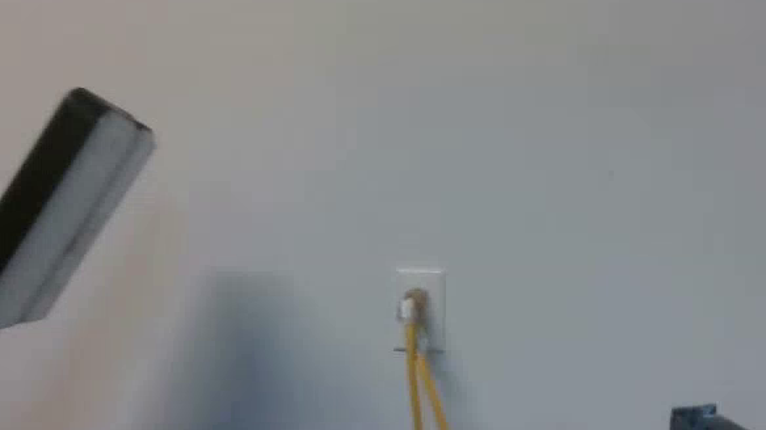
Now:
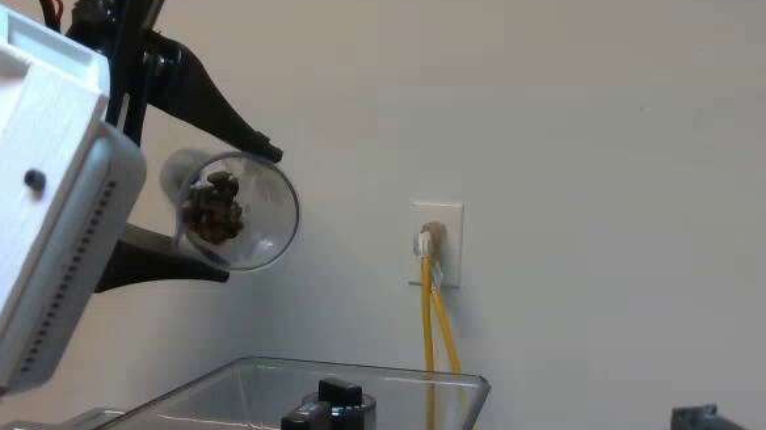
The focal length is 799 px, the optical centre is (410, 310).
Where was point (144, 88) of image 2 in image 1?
moved
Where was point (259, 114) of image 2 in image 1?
[241, 190]
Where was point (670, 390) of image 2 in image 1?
out of view
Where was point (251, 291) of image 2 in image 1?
[237, 363]
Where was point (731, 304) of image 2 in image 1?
[712, 359]
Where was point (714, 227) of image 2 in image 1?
[690, 284]
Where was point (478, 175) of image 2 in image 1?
[457, 241]
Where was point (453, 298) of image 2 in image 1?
[438, 362]
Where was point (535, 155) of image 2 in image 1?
[512, 220]
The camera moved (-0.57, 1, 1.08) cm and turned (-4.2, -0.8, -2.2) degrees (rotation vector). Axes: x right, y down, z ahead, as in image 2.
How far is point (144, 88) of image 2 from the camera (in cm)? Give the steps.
In image 1: it moved, so can't triangulate
Depth by eye ≈ 31.1 cm
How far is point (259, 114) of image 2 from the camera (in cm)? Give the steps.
In image 1: (241, 190)
Lens distortion: small
Without the rotation = (241, 190) rotated by (4.2, 0.8, 2.2) degrees = (256, 123)
Parallax in y = 123 − 114 = 9 px, too small to triangulate
Depth by eye ≈ 117.7 cm
